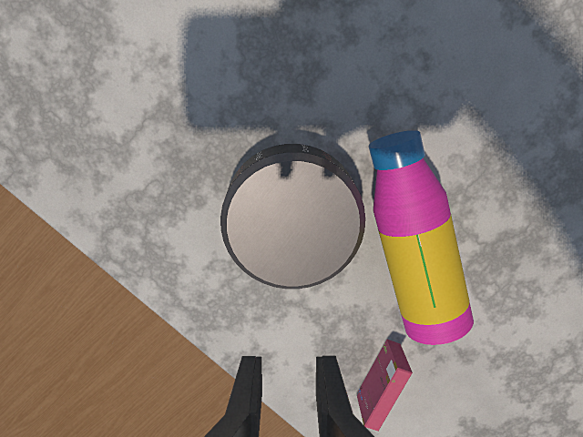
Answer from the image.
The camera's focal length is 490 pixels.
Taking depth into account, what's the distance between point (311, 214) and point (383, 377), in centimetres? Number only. 13.2
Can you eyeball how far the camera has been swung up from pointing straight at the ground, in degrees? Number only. 19
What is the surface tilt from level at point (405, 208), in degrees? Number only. 26
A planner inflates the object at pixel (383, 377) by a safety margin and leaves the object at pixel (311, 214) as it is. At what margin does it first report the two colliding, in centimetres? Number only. 7.7
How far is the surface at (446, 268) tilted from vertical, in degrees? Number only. 66
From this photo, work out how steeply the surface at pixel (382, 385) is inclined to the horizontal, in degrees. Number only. 89
